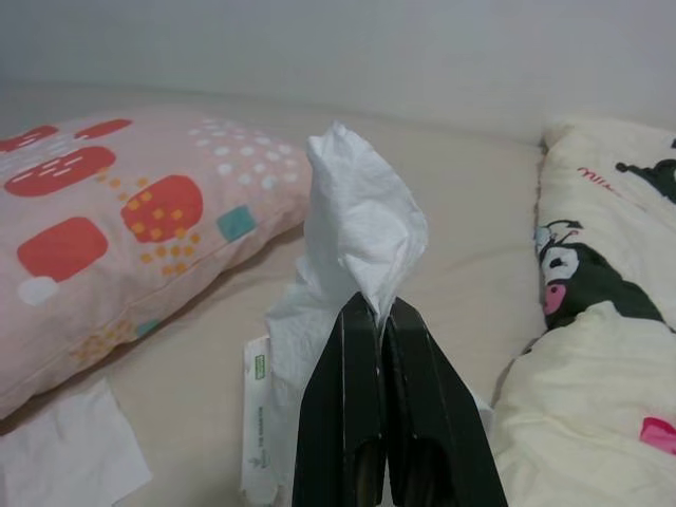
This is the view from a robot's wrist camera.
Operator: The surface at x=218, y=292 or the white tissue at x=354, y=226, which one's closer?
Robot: The white tissue at x=354, y=226.
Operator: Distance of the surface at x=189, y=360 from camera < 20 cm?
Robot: No.
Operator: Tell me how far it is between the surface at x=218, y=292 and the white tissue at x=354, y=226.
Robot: 40.2 cm.
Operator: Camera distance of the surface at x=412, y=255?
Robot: 10.7 cm.
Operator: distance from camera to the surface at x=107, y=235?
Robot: 37.5 cm.
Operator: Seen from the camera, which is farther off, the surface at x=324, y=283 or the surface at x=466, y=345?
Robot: The surface at x=466, y=345.
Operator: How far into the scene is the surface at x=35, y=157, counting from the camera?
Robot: 43.8 cm.
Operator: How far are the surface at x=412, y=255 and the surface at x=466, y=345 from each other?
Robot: 39.5 cm.
